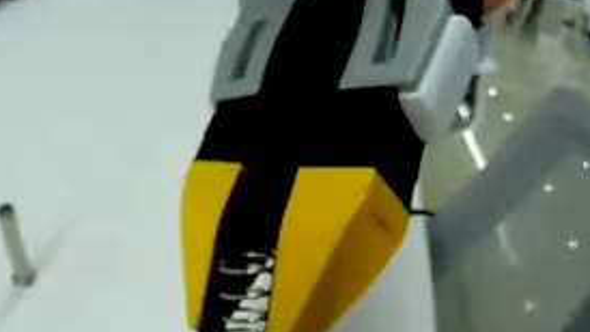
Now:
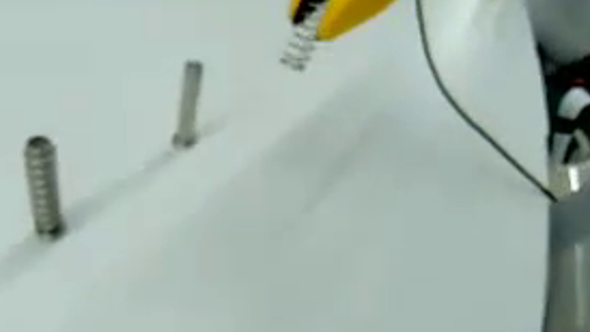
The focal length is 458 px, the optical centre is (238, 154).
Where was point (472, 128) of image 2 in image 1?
hidden
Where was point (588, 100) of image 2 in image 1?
hidden
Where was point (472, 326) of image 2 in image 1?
out of view
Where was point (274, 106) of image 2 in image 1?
[113, 204]
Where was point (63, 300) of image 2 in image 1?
out of view
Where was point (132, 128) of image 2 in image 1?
out of view
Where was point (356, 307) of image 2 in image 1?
out of view
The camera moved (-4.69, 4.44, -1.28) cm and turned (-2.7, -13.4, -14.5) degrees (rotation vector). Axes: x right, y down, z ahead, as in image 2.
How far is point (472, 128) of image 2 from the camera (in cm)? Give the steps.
In image 1: hidden, so can't triangulate
Depth by eye ~ 40.6 cm
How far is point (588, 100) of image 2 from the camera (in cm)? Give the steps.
In image 1: hidden, so can't triangulate
Depth by eye ~ 77.5 cm
